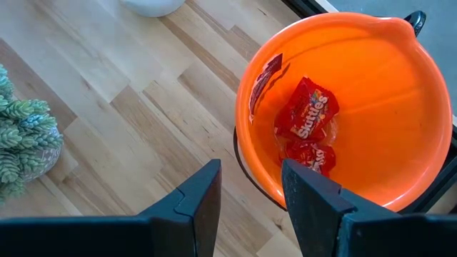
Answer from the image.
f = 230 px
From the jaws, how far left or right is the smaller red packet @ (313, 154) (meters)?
Right: 0.086m
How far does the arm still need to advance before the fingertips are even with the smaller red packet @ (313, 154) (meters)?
0.157m
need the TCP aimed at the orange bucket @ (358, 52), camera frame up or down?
Up
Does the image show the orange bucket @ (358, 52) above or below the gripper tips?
Above
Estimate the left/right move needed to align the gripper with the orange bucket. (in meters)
Right: 0.104m
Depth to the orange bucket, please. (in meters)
0.210m
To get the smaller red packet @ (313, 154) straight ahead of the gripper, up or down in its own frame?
Down
